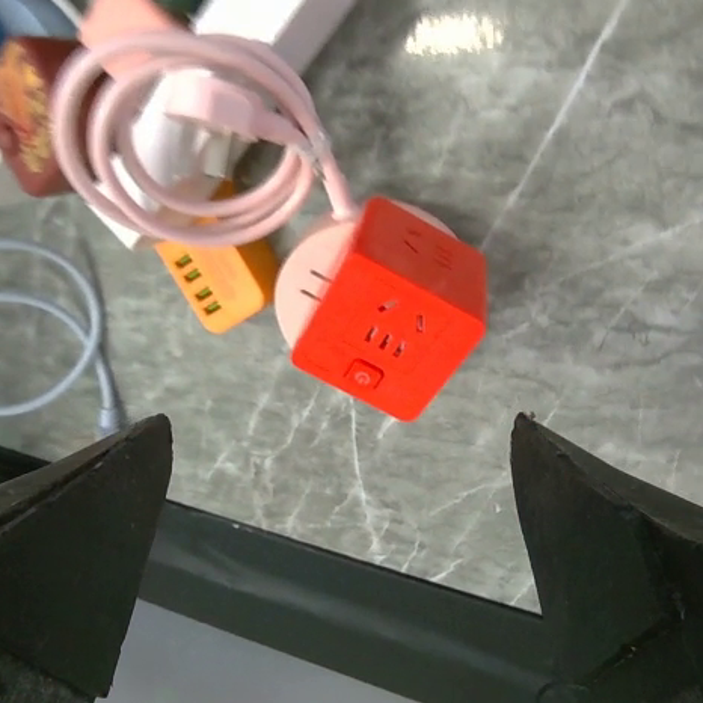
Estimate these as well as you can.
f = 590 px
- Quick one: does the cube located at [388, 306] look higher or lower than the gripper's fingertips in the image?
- higher
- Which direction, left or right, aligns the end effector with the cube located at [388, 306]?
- right
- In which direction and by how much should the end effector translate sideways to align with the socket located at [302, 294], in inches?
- left 0.9 inches
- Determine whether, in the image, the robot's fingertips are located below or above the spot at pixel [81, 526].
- above
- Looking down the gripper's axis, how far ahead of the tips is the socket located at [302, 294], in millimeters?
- 134 millimeters
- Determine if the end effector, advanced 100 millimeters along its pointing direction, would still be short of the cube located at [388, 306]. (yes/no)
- no
